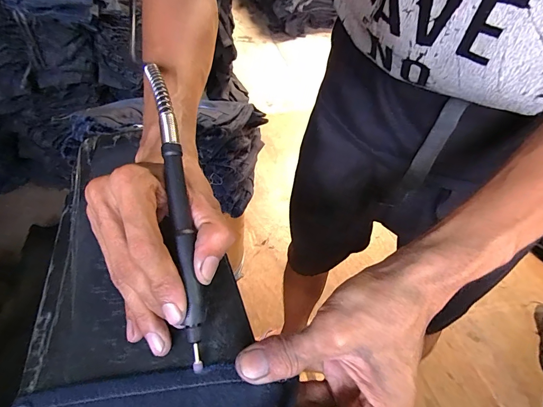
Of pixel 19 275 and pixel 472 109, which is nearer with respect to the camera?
pixel 472 109

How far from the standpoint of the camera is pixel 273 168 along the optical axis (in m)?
1.785

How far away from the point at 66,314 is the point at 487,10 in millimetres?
336

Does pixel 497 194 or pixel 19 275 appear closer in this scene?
pixel 497 194

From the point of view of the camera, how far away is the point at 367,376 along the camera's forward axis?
19.9 cm

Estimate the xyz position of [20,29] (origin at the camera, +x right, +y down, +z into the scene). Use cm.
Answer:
(-84.6, -58.7, 104.1)

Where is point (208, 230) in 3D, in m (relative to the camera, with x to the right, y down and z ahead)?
(-0.041, 0.018, 0.211)

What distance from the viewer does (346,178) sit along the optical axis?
548mm

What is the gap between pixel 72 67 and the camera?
1.173 m

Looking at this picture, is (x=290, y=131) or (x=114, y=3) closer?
(x=114, y=3)

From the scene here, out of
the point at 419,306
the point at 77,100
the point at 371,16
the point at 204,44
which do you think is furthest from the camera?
the point at 77,100

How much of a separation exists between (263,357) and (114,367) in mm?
96

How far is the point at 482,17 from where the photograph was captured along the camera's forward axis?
0.707 feet

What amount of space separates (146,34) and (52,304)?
0.274 m

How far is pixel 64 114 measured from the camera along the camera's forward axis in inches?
50.95

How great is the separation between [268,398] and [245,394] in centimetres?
1.4

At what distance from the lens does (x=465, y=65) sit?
25.7 cm

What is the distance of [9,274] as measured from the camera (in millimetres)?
1049

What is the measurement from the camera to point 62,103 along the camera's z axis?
49.75 inches

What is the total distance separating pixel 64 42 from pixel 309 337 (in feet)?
4.413

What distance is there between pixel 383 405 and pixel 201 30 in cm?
36.2

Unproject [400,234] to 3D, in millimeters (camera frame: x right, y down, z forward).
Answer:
(220, 55, 605)

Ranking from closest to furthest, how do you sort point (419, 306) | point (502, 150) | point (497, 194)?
point (419, 306), point (497, 194), point (502, 150)
